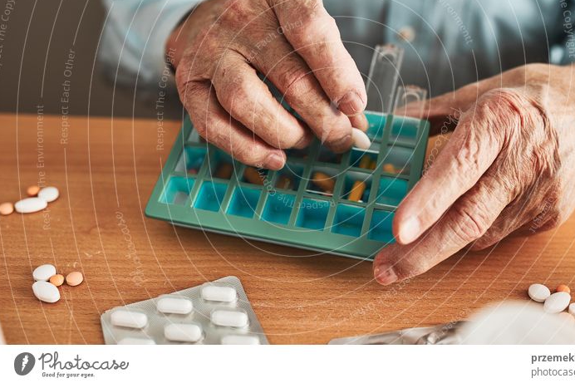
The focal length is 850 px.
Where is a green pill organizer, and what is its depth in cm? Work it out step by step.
Position in the image: (295, 189)
Opposite edges: (148, 202), (417, 179)
Size in pixels = √((417 - 148)² + (202 - 179)²) = 270 px
Real size ≈ 14.7 cm
Depth = focal length · real size / size in pixels = 850 · 14.7 / 270 = 46.3 cm
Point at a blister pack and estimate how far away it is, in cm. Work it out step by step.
Position in the image: (188, 318)
Opposite edges: (101, 325), (254, 313)
Size in pixels = √((254 - 101)² + (325 - 313)²) = 153 px
Real size ≈ 7.5 cm
Depth = focal length · real size / size in pixels = 850 · 7.5 / 153 = 41.7 cm
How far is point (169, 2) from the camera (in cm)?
58.3
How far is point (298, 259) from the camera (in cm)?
44.9
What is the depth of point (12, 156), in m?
0.54
